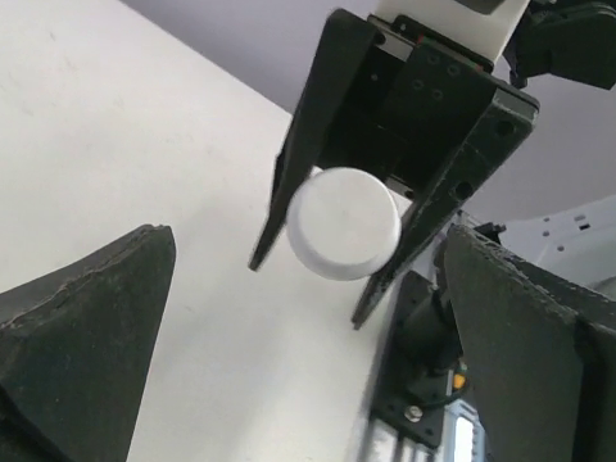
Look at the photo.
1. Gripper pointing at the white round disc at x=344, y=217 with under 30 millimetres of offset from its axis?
no
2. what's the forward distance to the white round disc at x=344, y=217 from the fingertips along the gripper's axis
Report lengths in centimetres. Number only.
3.5
